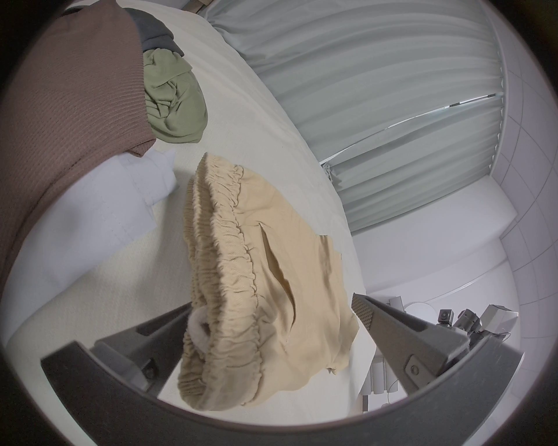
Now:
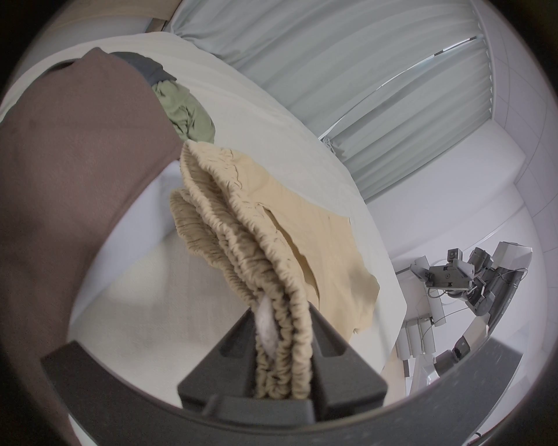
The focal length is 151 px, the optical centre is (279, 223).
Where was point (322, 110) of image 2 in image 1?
[330, 136]
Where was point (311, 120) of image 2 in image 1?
[316, 143]
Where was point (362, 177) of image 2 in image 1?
[352, 209]
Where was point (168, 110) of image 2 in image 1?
[150, 82]
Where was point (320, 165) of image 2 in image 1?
[318, 191]
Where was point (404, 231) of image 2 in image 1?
[384, 269]
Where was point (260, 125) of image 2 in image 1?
[264, 134]
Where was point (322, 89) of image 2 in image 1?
[335, 115]
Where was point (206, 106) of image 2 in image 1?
[208, 95]
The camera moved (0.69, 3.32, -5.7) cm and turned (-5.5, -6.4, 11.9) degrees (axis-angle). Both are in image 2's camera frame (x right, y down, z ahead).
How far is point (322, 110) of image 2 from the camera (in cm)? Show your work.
Same point in image 1: (330, 136)
Lens distortion: too large to triangulate
Estimated depth ~ 100.1 cm
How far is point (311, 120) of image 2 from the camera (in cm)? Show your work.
Same point in image 1: (316, 143)
Lens distortion: too large to triangulate
Estimated depth ~ 108.1 cm
